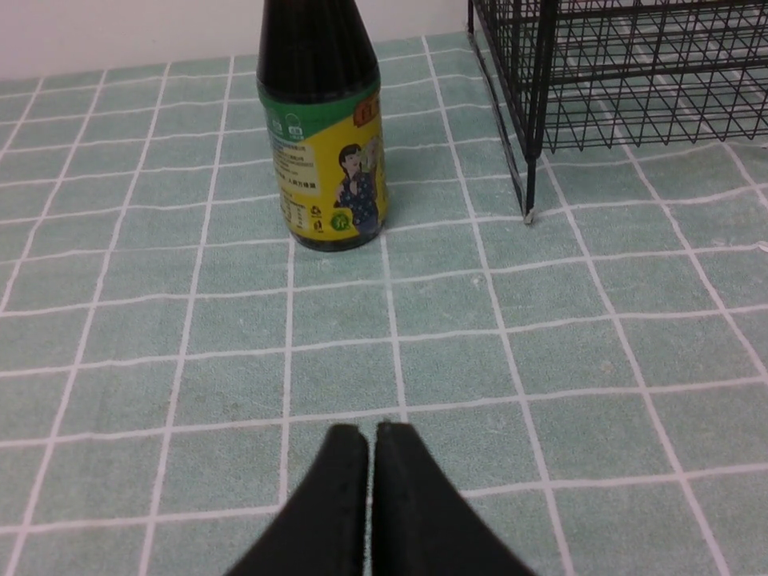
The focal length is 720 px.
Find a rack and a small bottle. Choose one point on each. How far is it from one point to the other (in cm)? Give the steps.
Rack: pixel (701, 45), depth ~ 50.4 cm
Small bottle: pixel (317, 57), depth ~ 30.7 cm
Gap across the image ~ 26.6 cm
Depth gap = 50.4 - 30.7 = 19.7 cm
Straight-line distance = sqrt(gap across the image**2 + depth gap**2) = sqrt(26.6**2 + 19.7**2) = 33.1 cm
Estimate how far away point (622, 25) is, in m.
0.533
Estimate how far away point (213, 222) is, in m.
0.399
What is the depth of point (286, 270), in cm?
36.4
